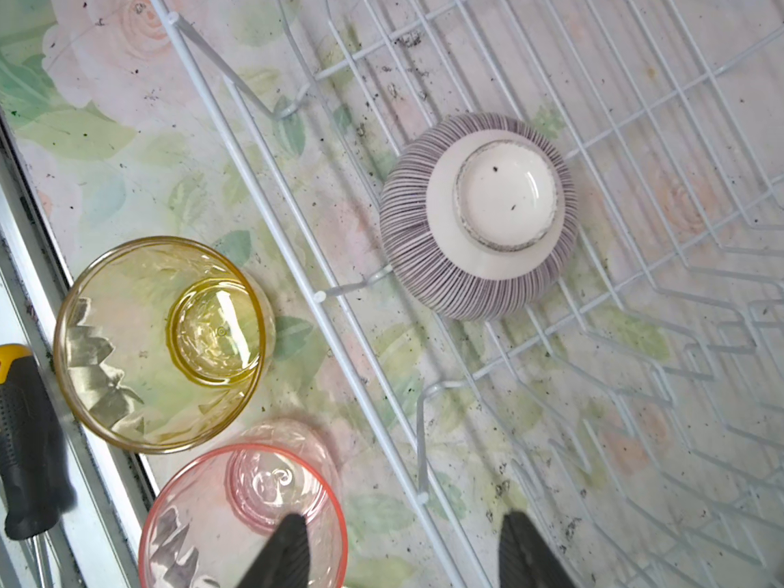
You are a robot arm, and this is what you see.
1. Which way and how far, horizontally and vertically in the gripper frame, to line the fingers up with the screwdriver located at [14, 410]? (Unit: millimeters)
202 millimeters left / 79 millimeters down
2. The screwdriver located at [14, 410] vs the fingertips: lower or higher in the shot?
higher
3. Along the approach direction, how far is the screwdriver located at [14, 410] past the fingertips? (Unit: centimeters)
12.6 centimeters
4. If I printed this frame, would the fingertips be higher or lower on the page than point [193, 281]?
lower
